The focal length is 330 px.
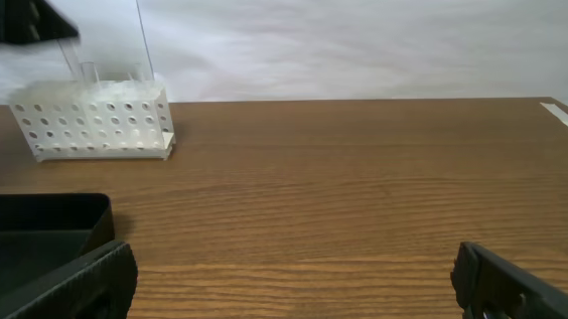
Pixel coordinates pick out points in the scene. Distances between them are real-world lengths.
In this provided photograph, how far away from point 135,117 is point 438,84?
535 millimetres

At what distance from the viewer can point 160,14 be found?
541mm

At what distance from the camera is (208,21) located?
55.0 cm

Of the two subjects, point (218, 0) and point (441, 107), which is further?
point (441, 107)

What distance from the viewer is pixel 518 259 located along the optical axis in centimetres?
30.2

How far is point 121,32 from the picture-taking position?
55.4 cm

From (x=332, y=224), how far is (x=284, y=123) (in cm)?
24.6

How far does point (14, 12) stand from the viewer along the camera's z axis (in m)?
0.318

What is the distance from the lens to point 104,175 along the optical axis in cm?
42.5

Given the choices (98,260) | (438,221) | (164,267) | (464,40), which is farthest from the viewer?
(464,40)

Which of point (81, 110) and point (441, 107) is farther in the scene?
point (441, 107)

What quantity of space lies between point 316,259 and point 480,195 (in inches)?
8.86

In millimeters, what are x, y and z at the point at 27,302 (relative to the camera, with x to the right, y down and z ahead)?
(-47, 26, 62)

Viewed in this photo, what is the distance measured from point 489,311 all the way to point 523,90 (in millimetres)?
727

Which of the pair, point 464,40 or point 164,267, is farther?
point 464,40

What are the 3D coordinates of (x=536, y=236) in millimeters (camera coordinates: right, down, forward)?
(260, 80, 327)

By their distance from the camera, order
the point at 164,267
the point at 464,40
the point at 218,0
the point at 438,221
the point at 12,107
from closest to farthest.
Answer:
the point at 164,267 < the point at 438,221 < the point at 12,107 < the point at 218,0 < the point at 464,40

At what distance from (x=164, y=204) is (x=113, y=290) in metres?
0.304

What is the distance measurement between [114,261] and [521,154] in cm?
54.2

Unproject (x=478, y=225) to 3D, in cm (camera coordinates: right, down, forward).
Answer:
(20.8, 7.1, 34.2)

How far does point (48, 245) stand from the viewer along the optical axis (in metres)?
0.324

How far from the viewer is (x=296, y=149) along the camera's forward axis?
47.7 cm

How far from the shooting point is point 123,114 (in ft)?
1.390
